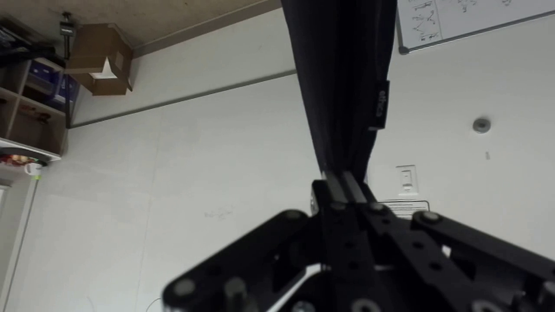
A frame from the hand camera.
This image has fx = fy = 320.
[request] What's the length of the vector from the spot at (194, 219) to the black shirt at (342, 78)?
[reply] around 1.61 metres
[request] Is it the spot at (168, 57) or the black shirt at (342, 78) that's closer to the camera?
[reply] the black shirt at (342, 78)
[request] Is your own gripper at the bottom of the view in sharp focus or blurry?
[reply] Somewhat blurry
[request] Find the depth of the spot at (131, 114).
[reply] around 2.24 metres
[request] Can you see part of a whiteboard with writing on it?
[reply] Yes, at the top right
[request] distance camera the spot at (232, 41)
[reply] around 1.95 metres
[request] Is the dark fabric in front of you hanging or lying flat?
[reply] Hanging from the gripper
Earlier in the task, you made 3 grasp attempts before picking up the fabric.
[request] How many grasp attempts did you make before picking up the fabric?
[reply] 3 attempts
